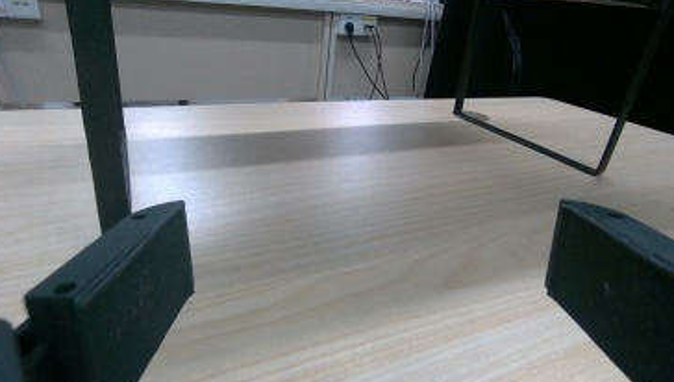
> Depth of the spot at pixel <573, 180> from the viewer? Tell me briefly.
About 30 cm.
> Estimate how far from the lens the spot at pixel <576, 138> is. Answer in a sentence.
The camera is 41 cm from the spot at pixel <576, 138>.
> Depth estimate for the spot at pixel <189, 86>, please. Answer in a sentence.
The camera is 137 cm from the spot at pixel <189, 86>.
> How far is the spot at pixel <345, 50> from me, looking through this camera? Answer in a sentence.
It's about 155 cm away.
